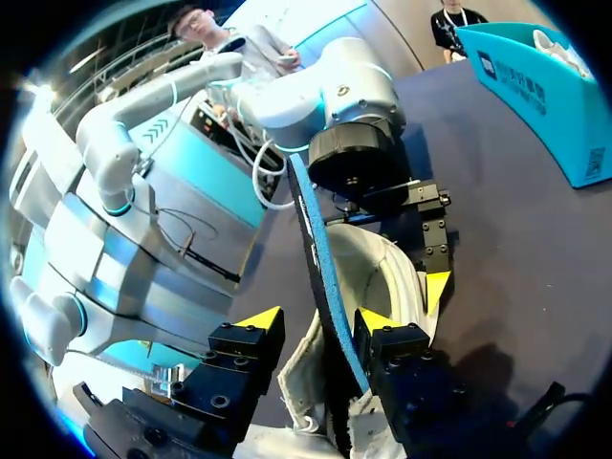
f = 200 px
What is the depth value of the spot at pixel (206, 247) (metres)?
It's 2.082 m away.
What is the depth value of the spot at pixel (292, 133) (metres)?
It's 0.272 m away.
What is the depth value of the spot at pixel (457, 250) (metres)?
It's 0.175 m away.
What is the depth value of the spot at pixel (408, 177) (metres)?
It's 0.162 m away.
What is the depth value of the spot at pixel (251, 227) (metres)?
It's 2.542 m away.
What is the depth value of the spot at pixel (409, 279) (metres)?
It's 0.128 m away.
